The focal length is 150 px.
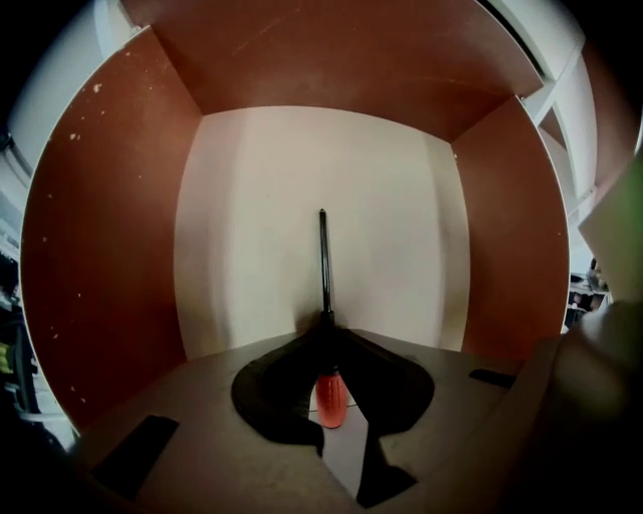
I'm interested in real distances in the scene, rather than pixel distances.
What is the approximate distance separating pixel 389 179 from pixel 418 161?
0.04m

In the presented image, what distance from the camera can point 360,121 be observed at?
115 mm

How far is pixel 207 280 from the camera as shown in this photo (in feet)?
0.32

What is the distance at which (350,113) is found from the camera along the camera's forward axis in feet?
0.38

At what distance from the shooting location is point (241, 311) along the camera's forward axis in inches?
3.93

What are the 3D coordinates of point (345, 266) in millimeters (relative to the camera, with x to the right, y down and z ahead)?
(12, 8, 110)

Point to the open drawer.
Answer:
(100, 251)

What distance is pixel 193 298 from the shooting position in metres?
0.09

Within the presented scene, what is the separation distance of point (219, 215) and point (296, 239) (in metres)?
0.06

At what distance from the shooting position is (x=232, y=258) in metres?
0.10

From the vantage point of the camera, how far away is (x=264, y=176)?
0.347 ft

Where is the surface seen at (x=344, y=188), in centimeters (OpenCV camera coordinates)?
(1.3, -5.2, 11.2)

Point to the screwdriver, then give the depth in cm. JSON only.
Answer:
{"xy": [326, 271], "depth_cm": 10.5}

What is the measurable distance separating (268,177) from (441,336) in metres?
0.21

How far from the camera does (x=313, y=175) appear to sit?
0.361 feet
